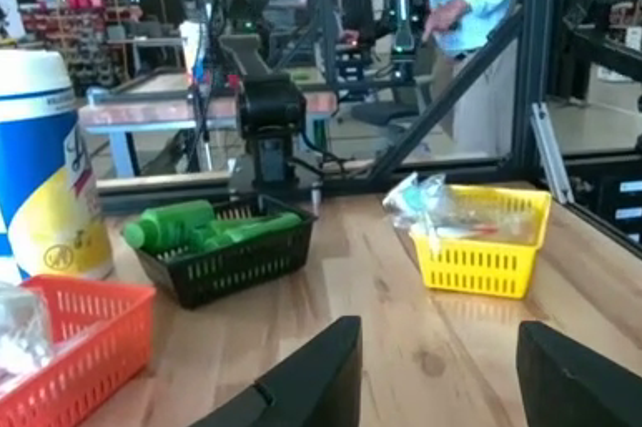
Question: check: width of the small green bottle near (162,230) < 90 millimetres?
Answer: yes

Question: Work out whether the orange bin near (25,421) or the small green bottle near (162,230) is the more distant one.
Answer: Farther: the small green bottle

